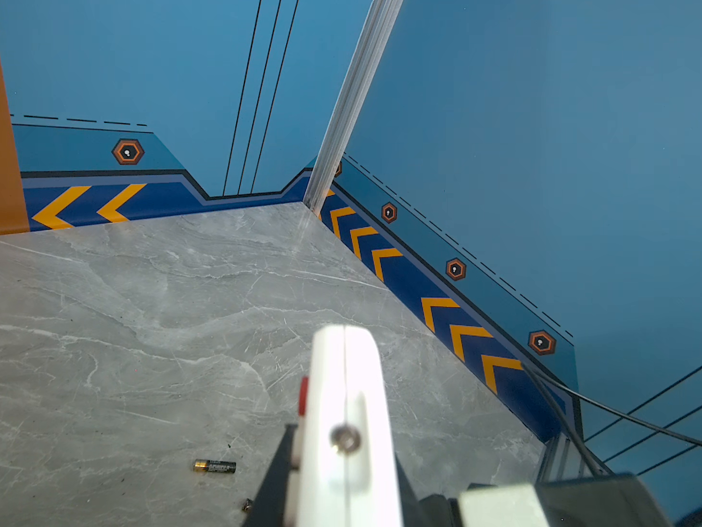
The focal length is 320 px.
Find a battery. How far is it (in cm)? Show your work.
Position in the image: (212, 466)
Opposite edges: (193, 465), (235, 467)
Apparent size = sqrt((235 - 193)**2 + (467 - 465)**2) = 42 px
Real size ~ 4.4 cm
Depth = focal length * real size / apparent size = 320 * 4.4 / 42 = 33.5 cm
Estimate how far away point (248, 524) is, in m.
0.059
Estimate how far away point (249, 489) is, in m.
0.350
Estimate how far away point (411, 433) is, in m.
0.476
